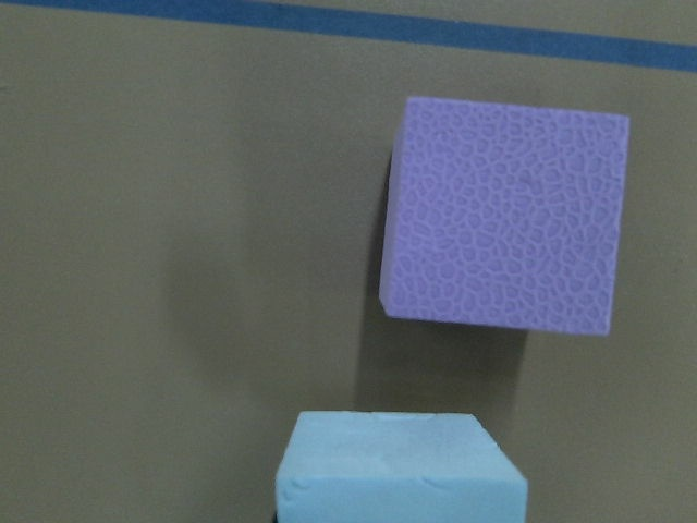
Q1. camera to the spot at pixel column 64, row 296 distance pls
A1. Its depth is about 20.0 centimeters.

Q2. Now determine: the purple block at column 506, row 213 or the spot at pixel column 231, row 360, which is farther from the camera?
A2. The spot at pixel column 231, row 360.

Q3. Identify whichever of the spot at pixel column 52, row 350 and the spot at pixel column 427, row 293 lies farther from the camera.
A3. The spot at pixel column 52, row 350 is further away.

Q4. Any idea how far the purple block at column 506, row 213 is from the spot at pixel column 97, row 319?
A4. I get 16.1 centimeters.

Q5. Less than 33 centimeters from the camera: is that where the spot at pixel column 94, row 335 is? Reply YES or NO.
A5. YES

Q6. distance camera the spot at pixel column 97, row 319
A6. About 20.0 centimeters.

Q7. Is the spot at pixel column 187, row 168 less than 50 centimeters away from where the picture was taken? Reply YES or NO.
A7. YES

